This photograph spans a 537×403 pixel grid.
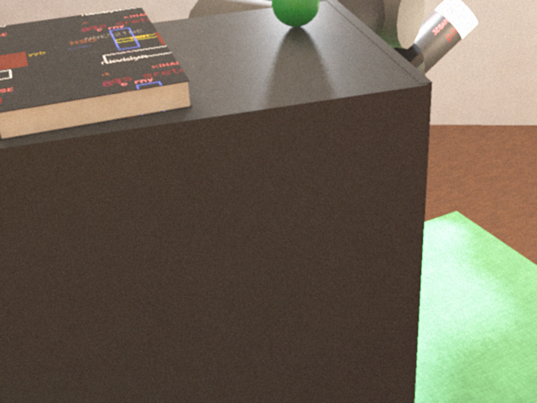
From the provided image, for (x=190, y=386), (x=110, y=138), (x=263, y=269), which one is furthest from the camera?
(x=190, y=386)

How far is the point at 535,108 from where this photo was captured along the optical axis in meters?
3.955

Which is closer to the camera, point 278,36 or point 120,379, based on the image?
point 120,379

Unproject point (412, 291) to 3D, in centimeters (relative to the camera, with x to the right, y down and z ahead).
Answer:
(15.0, 9.4, 83.6)

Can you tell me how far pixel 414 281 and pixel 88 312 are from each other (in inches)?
12.95

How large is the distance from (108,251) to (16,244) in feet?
0.262

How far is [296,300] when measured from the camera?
80.4 centimetres

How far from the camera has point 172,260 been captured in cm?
74.5

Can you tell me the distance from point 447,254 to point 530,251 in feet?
5.683

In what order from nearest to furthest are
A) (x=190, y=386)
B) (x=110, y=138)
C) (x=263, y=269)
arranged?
(x=110, y=138), (x=263, y=269), (x=190, y=386)

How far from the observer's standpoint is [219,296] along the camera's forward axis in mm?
778

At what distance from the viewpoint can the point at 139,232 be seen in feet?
2.370

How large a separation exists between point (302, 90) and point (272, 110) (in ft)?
0.150

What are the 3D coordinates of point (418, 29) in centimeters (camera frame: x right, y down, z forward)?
(24.8, -28.4, 132.7)

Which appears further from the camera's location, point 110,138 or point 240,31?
point 240,31

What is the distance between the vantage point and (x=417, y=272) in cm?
82.5

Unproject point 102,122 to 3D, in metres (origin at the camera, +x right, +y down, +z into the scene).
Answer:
(-0.141, -0.068, 0.685)

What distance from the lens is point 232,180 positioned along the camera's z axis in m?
0.720

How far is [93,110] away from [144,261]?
149 millimetres

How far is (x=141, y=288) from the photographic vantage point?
752mm

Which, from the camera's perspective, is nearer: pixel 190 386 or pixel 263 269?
pixel 263 269

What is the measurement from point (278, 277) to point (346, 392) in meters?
0.185

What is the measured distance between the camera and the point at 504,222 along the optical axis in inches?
127.73
